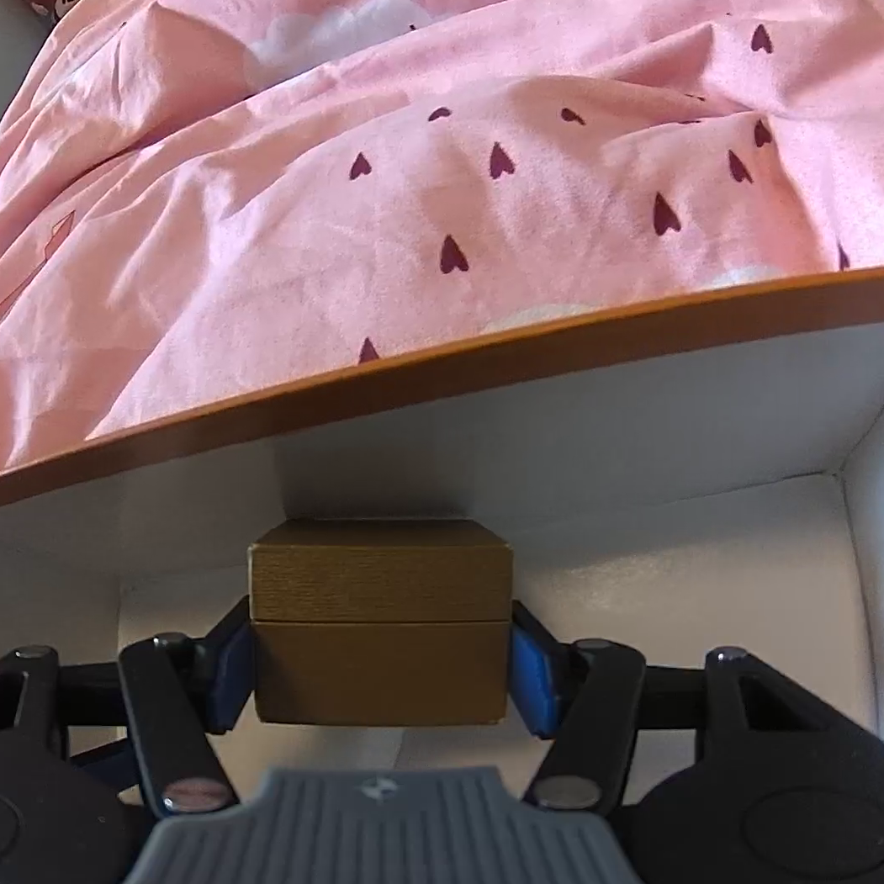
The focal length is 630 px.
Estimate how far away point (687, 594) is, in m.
0.18
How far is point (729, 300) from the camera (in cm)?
9.7
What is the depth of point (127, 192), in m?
0.33
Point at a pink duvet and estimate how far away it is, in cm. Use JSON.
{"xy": [738, 98], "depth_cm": 20.6}
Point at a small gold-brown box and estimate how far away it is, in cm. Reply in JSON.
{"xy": [378, 622], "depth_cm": 12.3}
